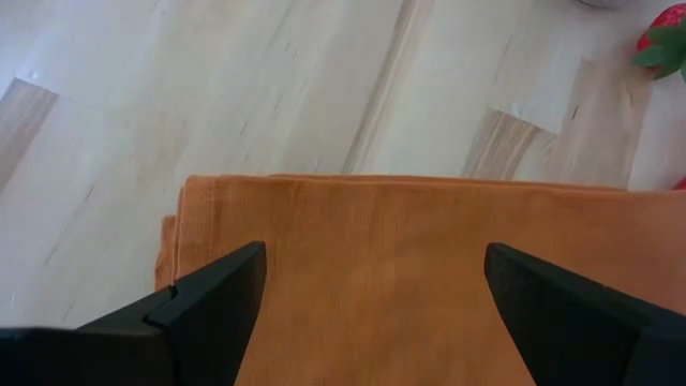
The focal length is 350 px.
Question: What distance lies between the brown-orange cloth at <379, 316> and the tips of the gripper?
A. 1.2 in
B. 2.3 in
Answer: B. 2.3 in

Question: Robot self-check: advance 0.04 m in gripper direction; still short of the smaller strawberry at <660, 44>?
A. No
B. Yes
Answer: B. Yes

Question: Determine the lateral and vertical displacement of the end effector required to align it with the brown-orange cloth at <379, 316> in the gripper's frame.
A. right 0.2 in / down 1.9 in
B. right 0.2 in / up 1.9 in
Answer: A. right 0.2 in / down 1.9 in

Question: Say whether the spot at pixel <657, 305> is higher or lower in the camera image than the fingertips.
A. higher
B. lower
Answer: B. lower

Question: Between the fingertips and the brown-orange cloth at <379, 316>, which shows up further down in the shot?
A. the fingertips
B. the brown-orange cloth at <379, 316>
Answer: B. the brown-orange cloth at <379, 316>

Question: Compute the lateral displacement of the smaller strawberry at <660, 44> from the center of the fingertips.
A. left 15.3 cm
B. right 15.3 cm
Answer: B. right 15.3 cm

